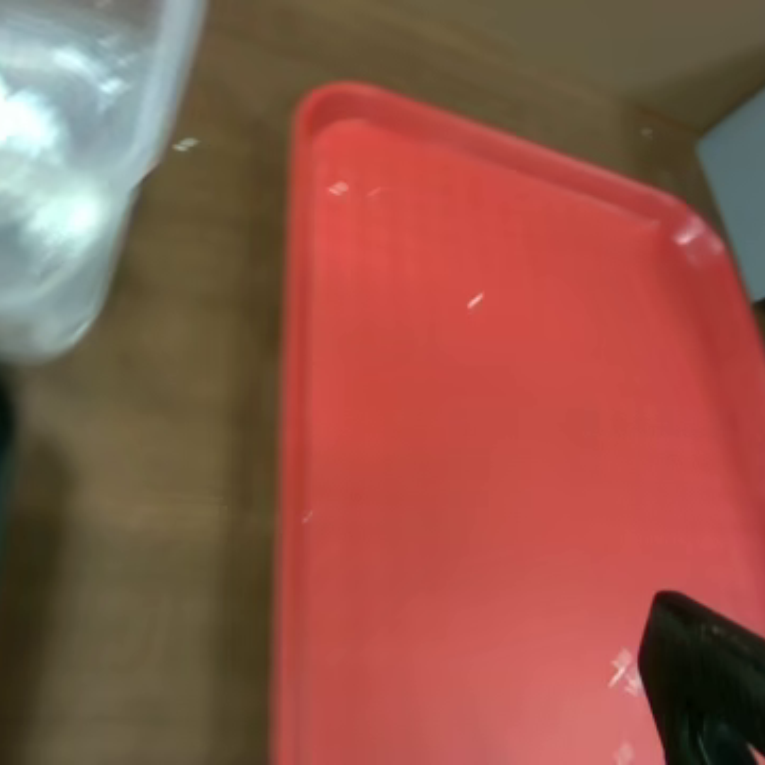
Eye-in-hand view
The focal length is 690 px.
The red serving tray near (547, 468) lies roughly 9.9 inches from the fingertips.
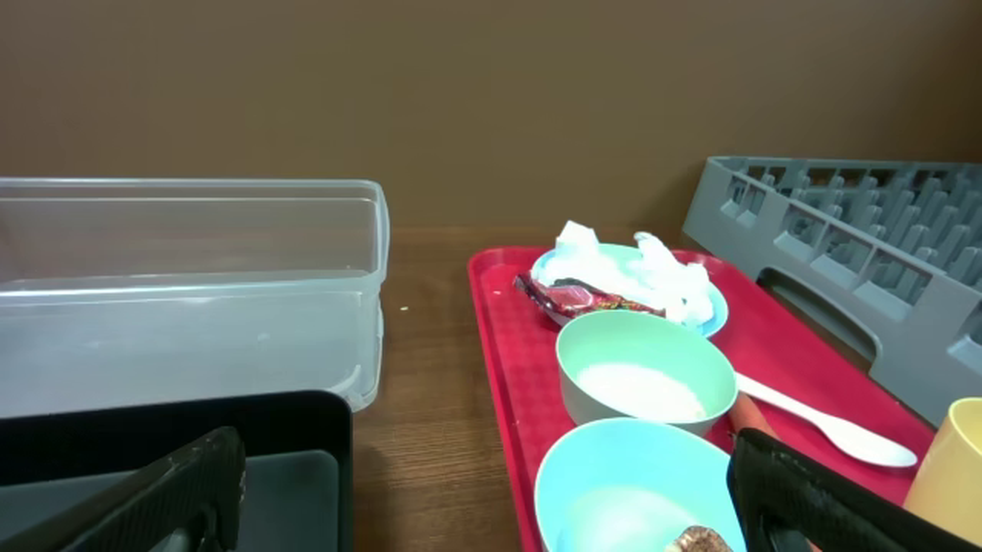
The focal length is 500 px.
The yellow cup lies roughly 11.3 inches from the fingertips.
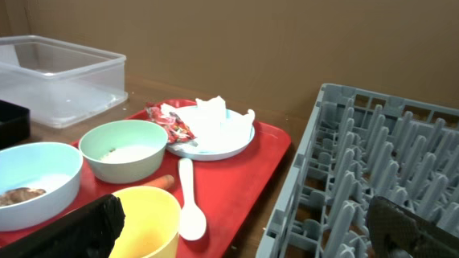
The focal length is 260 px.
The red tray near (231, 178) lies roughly 12.2 inches from the fingertips.
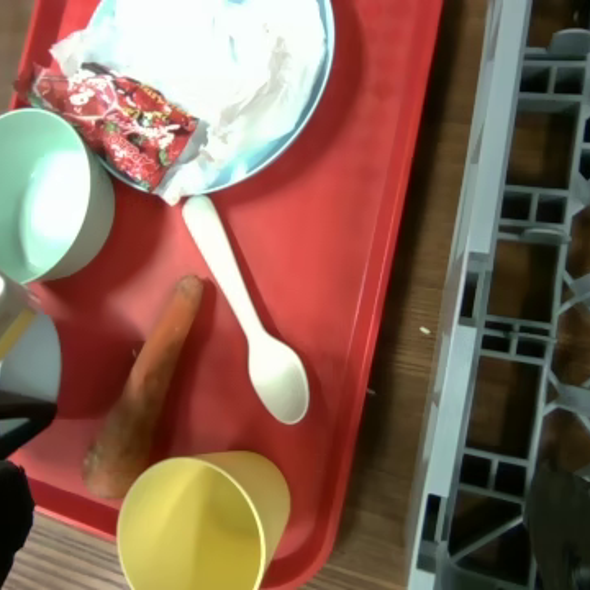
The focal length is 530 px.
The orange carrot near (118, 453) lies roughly 9.7 inches from the fingertips.
